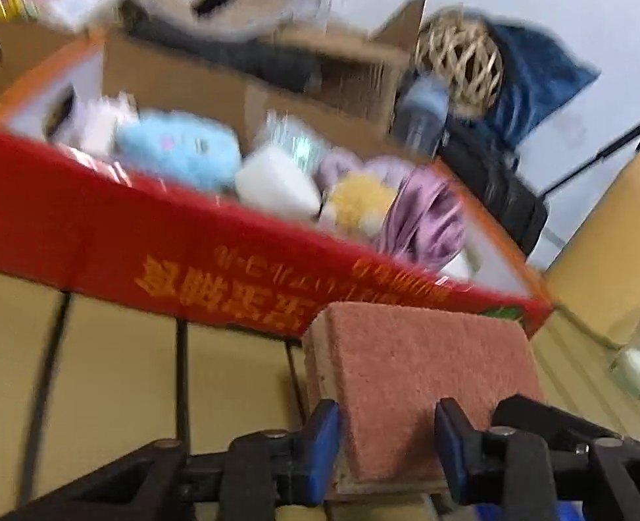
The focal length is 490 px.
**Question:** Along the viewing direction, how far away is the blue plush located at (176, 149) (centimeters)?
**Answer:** Approximately 30.5cm.

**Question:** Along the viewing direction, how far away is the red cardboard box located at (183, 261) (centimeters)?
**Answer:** Approximately 21.1cm.

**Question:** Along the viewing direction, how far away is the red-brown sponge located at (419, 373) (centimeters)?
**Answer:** Approximately 17.0cm.

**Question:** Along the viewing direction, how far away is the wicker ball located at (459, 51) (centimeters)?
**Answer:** Approximately 84.5cm.

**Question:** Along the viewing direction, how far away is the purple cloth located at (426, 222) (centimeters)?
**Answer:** Approximately 27.9cm.

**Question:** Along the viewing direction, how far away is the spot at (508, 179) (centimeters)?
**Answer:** Approximately 55.8cm.

